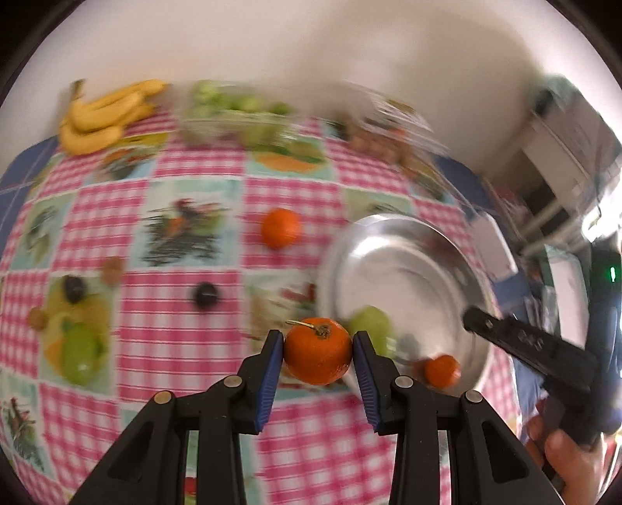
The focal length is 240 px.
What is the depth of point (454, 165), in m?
0.481
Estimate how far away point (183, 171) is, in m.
0.243
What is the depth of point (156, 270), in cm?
19.1
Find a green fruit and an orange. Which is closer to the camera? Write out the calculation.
Green fruit: at (370, 319), depth ≈ 19.6 cm
Orange: at (318, 346), depth ≈ 10.3 cm
Comparison: 10.3 < 19.6
Closer: orange
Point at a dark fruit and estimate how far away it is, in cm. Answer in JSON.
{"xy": [206, 293], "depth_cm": 17.8}
